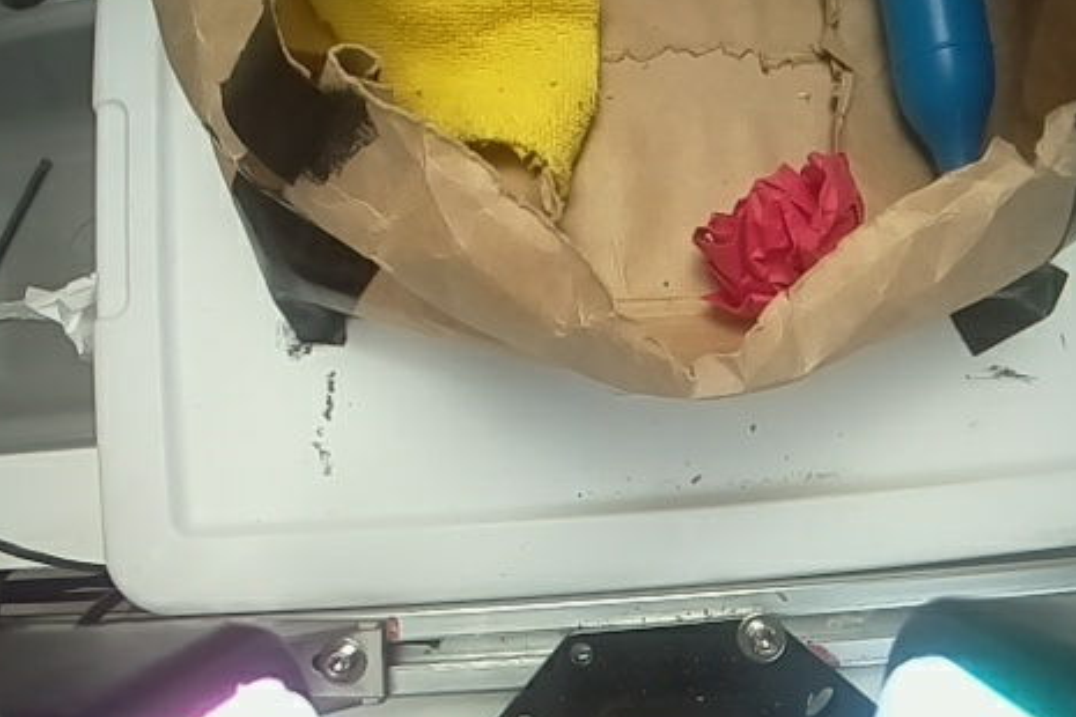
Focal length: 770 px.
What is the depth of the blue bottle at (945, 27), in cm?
23.6
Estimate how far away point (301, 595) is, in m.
0.26
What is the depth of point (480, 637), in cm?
25.5
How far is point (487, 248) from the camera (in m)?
0.14
